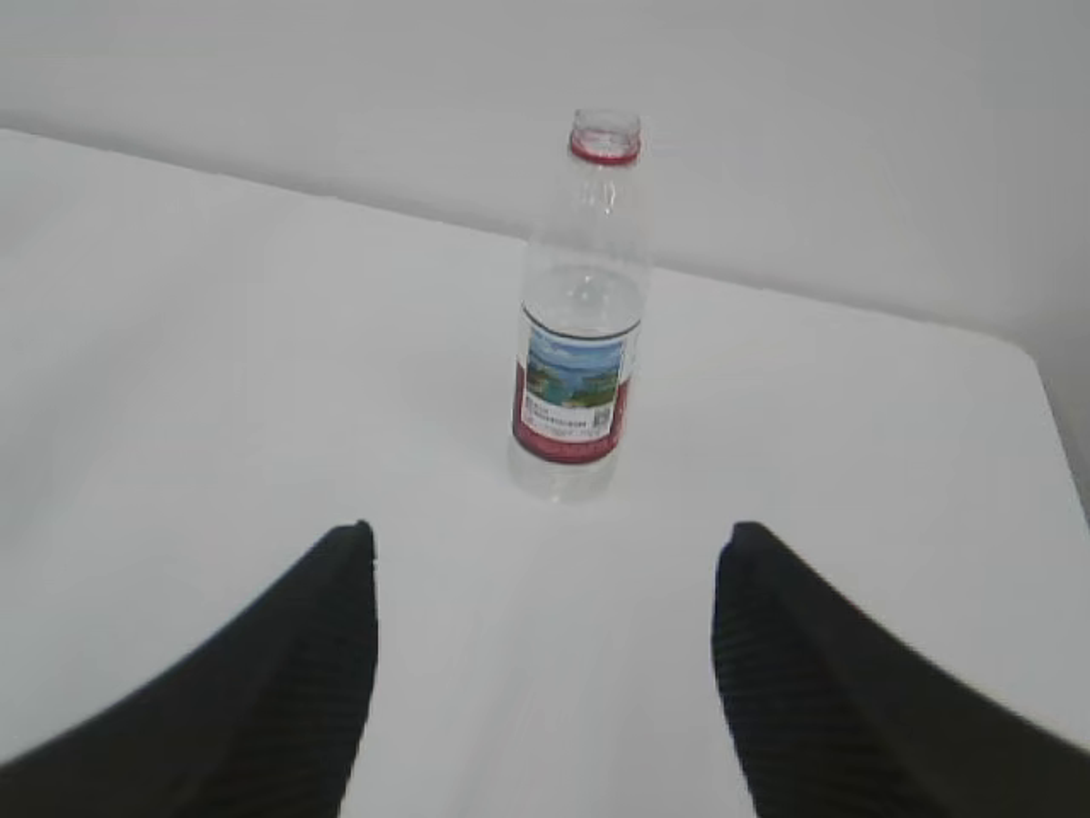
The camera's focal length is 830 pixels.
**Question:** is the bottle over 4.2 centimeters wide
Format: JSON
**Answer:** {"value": true}

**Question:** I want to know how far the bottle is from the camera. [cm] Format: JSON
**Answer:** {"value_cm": 38.8}

